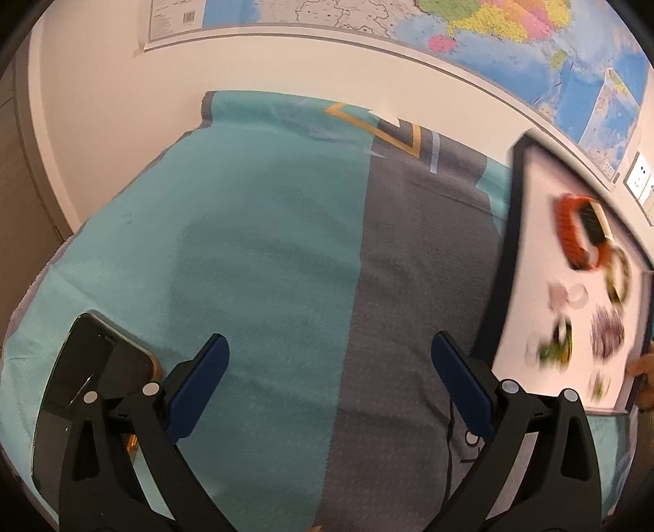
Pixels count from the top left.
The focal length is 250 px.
In this photo, of the spot at pixel (385, 476) and the spot at pixel (437, 59), the one closer to the camera is the spot at pixel (385, 476).
In this photo, of the spot at pixel (255, 340) and the spot at pixel (265, 461), the one closer to the camera is the spot at pixel (265, 461).
In this photo, of the spot at pixel (276, 108) and the spot at pixel (172, 341), the one closer to the camera is the spot at pixel (172, 341).
The distance from the spot at pixel (265, 461) to the spot at pixel (255, 340) is 2.5 inches.
The depth of the spot at pixel (186, 249) is 6.0 inches.
The direct distance between the spot at pixel (172, 341) and the spot at pixel (385, 476) works out to 5.1 inches.
